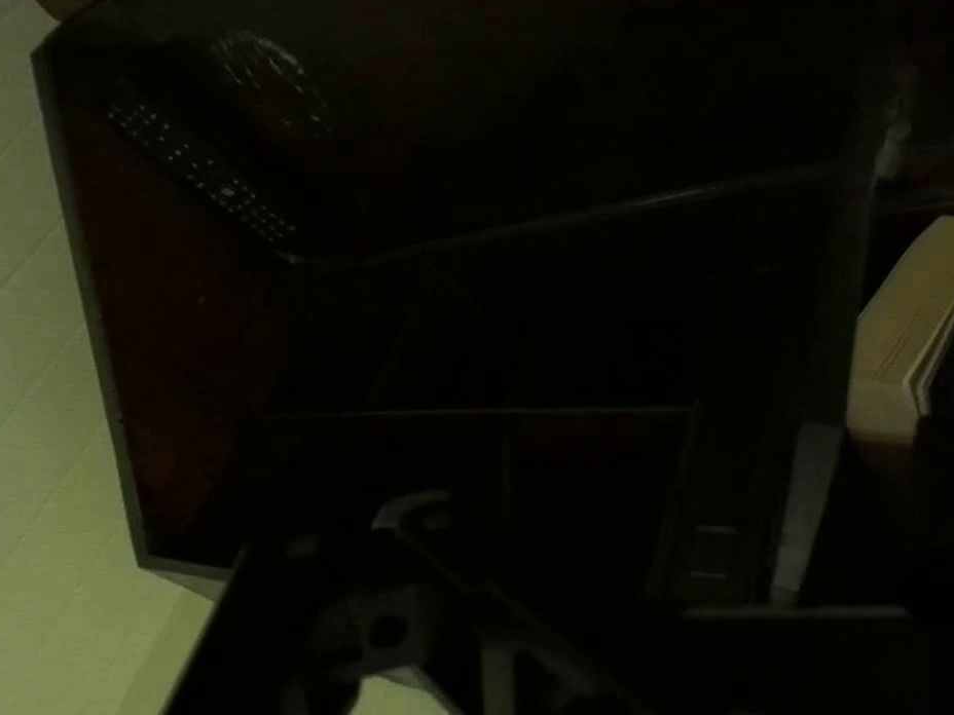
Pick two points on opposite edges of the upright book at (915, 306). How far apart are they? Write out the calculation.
Physical size ≈ 12.1 cm
Edges: (866, 441), (949, 216)
Apparent size = √((949 − 866)² + (441 − 216)²) = 240 px
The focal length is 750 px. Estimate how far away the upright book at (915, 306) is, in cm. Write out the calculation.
Depth = focal length × physical size / apparent size = 750 × 12.1 / 240 = 37.8 cm
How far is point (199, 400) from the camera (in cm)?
52.5
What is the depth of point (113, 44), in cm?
46.1
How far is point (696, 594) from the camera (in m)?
0.30
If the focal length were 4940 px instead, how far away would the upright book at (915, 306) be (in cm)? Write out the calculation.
Depth = focal length × physical size / apparent size = 4940 × 12.1 / 240 = 249.1 cm
